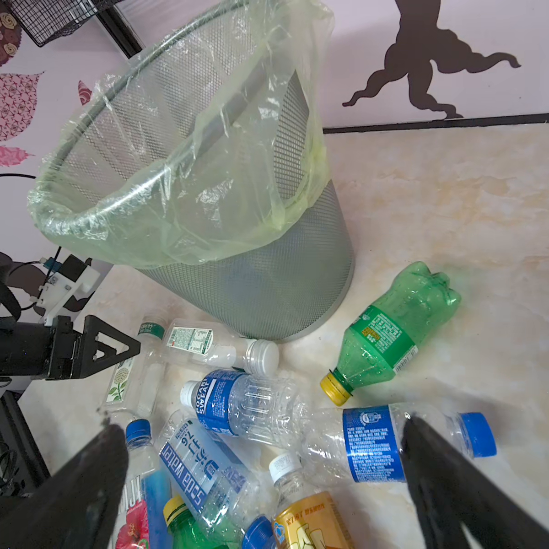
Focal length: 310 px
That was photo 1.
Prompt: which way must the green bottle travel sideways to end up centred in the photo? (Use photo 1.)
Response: left

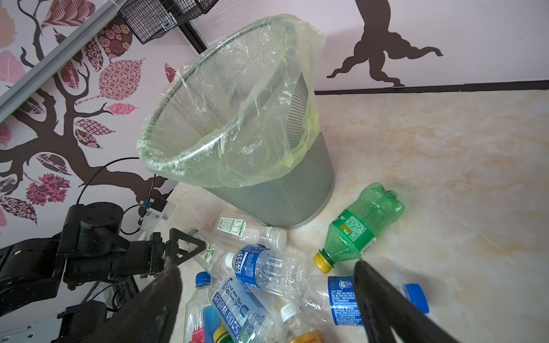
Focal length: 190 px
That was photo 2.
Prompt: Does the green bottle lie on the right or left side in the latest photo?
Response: right

